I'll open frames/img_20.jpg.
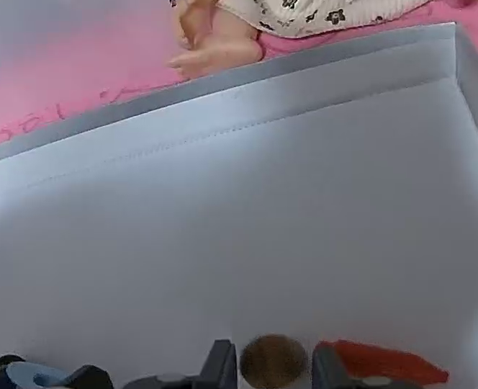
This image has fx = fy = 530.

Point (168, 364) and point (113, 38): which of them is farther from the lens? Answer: Point (113, 38).
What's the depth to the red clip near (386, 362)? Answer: 0.166 meters.
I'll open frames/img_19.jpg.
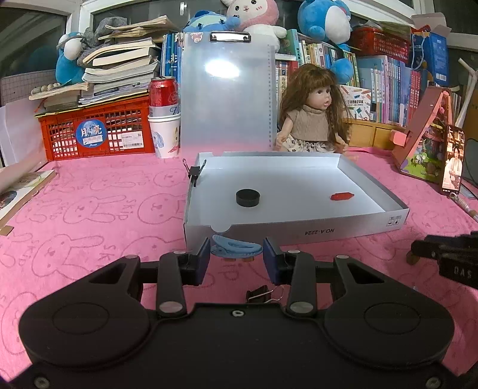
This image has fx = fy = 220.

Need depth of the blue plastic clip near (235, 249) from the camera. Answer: 0.157 meters.
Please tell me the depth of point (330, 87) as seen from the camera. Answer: 0.468 meters.
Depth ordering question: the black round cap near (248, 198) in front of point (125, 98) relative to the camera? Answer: Yep.
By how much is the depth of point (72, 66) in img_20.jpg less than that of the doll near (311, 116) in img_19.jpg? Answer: 0.155 meters.
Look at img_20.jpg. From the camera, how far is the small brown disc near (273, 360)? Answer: 0.182 meters.
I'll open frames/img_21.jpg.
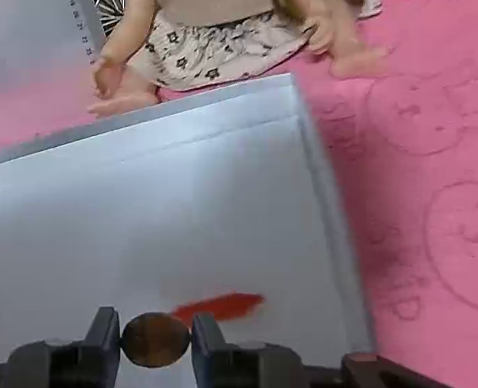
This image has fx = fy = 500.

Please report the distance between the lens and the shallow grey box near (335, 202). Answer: 0.228 meters.
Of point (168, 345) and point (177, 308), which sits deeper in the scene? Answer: Point (177, 308).
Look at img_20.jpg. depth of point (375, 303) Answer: 0.186 meters.
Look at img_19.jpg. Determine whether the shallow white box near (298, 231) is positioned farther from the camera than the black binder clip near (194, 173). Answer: Nope.
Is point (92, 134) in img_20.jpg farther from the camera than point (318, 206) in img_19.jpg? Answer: Nope.
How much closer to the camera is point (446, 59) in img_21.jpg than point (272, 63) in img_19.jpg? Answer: 0.145 meters.
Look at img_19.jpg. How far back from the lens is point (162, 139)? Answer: 0.468 meters.
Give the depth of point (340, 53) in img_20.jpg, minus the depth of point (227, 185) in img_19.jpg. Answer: -0.128 meters.
